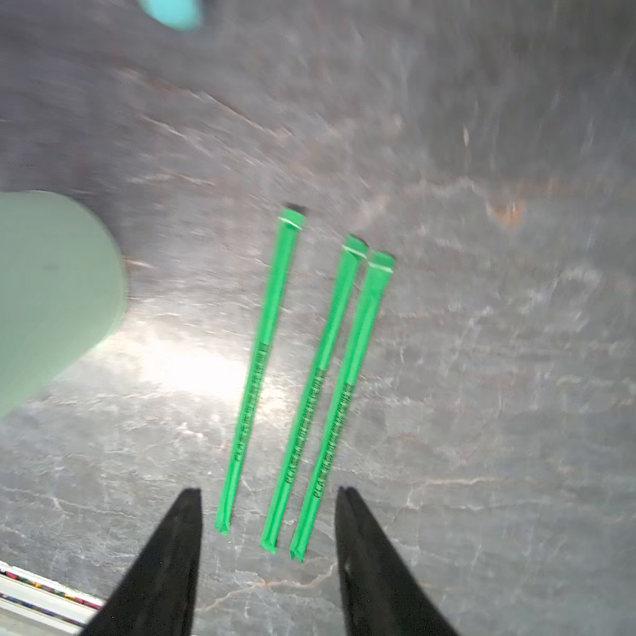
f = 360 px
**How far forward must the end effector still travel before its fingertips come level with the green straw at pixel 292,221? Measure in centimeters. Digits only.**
15.0

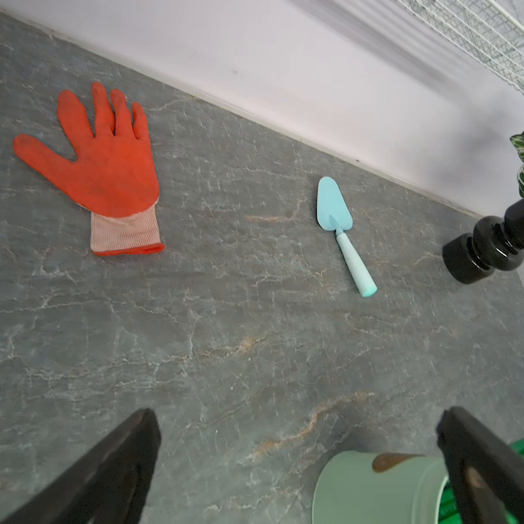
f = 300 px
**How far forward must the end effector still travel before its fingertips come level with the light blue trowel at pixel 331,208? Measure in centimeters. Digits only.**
41.3

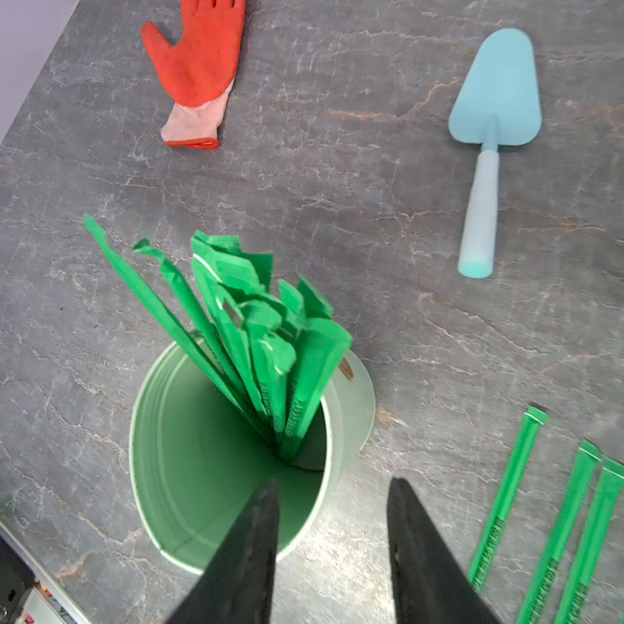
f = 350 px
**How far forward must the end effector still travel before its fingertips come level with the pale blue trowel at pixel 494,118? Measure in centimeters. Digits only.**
27.5

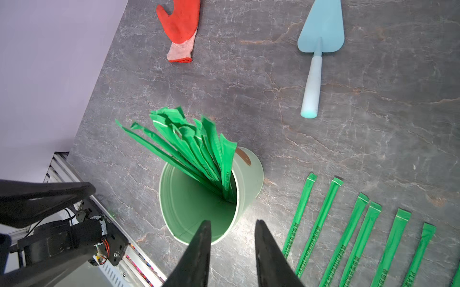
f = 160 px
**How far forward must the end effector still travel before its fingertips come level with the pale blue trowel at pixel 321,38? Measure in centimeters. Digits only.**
26.7

